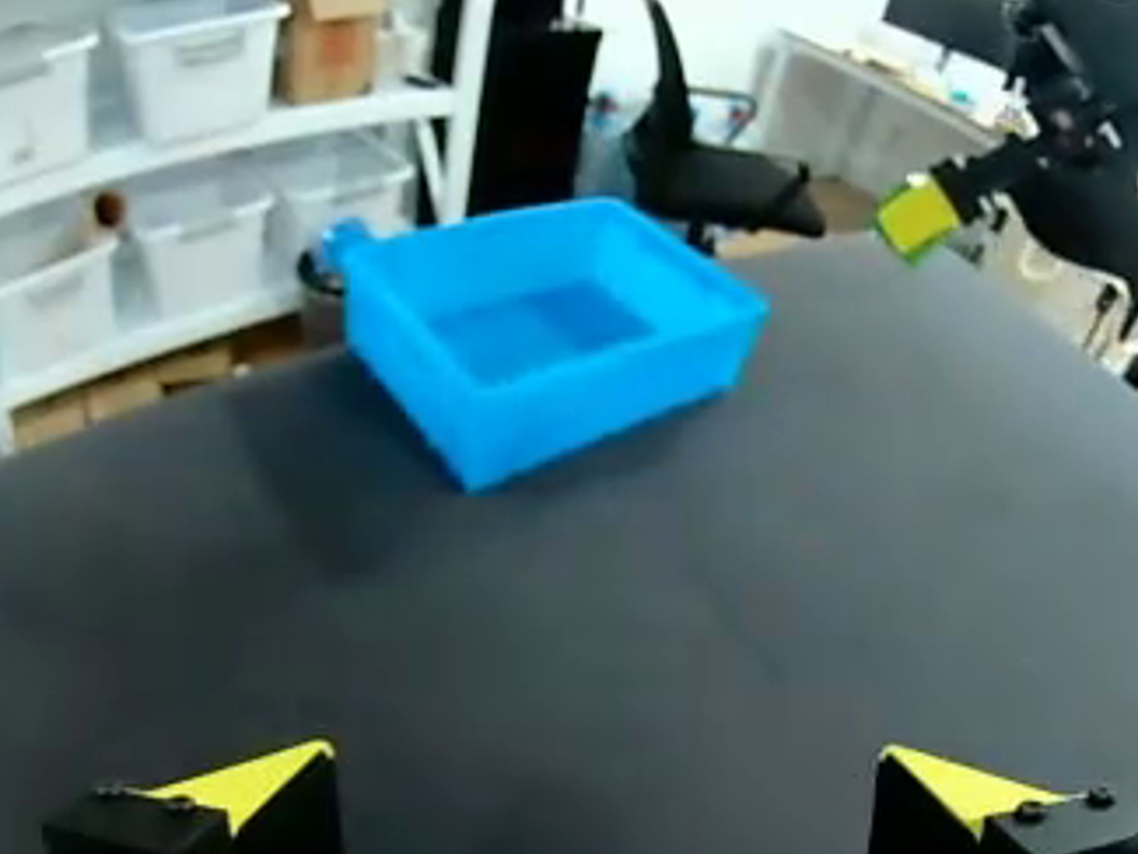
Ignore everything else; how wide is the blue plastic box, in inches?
Approximately 9.9 inches.

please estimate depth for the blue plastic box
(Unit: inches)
Roughly 20.4 inches.

